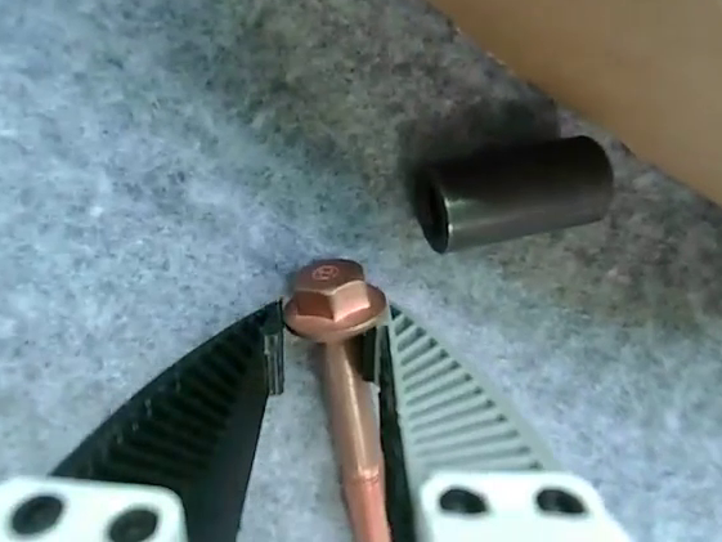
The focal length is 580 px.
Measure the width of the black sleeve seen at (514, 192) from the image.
around 18 millimetres

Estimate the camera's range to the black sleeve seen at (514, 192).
around 107 millimetres

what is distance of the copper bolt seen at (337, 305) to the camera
around 107 millimetres

